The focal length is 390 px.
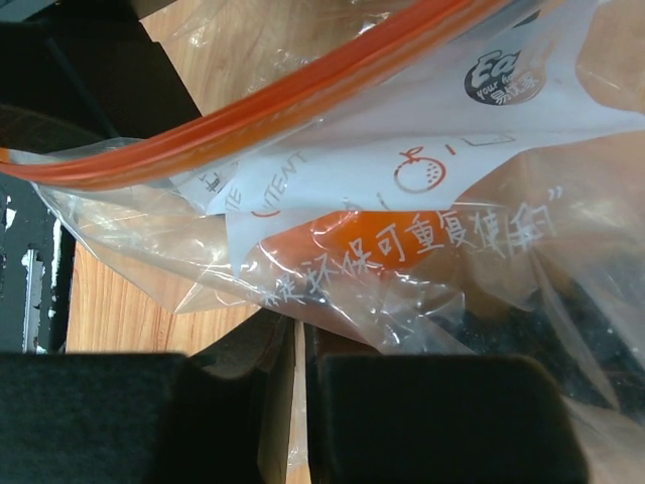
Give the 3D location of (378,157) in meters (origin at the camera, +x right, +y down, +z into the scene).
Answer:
(0.011, -0.016, 0.075)

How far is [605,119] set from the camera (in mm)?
88

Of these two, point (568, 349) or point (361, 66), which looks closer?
point (361, 66)

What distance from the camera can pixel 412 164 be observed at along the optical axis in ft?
0.237

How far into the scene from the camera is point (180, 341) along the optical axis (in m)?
0.212

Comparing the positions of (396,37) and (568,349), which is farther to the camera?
(568,349)

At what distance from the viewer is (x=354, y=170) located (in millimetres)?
77

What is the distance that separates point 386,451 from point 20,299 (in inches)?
11.13

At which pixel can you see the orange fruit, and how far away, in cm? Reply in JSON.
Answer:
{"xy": [403, 242], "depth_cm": 9.5}

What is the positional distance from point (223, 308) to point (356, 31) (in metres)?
0.144

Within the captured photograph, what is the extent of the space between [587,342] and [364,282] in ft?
0.429

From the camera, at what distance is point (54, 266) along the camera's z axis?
22.9cm

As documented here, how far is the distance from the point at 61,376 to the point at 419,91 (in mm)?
82

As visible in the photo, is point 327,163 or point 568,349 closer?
point 327,163

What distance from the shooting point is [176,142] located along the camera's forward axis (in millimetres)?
89

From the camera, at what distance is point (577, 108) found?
8.9cm

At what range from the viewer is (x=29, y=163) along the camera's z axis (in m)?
0.098

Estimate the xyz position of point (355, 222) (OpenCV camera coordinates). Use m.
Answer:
(0.008, -0.004, 0.094)
